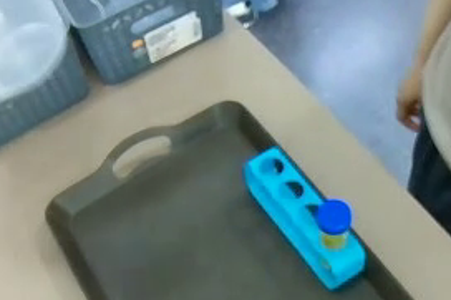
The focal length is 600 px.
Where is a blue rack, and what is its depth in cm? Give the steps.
Location: (287, 196)
Opposite edges: (256, 158), (354, 278)
Size in the image = √((354 - 256)² + (278 - 158)²) = 155 px
Actual size ≈ 17.5 cm
Depth = focal length · actual size / size in the image = 600 · 17.5 / 155 = 67.7 cm
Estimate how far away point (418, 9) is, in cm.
220.5
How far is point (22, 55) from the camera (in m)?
0.390
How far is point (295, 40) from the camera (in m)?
2.140
